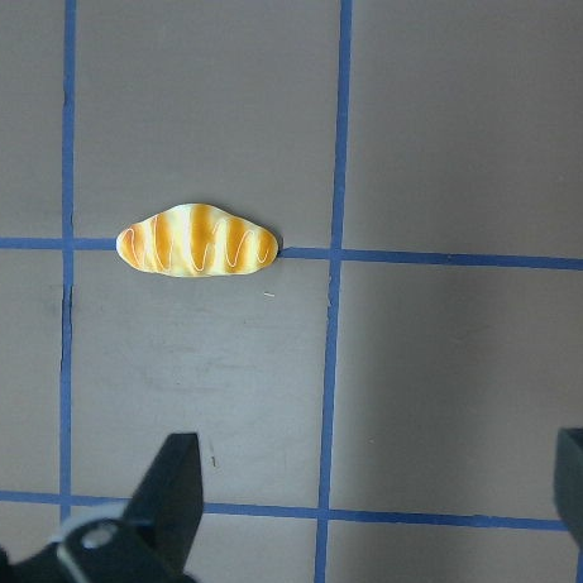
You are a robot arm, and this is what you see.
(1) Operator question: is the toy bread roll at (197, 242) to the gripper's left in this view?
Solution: yep
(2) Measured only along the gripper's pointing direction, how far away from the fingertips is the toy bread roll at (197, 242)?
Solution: 12.5 in
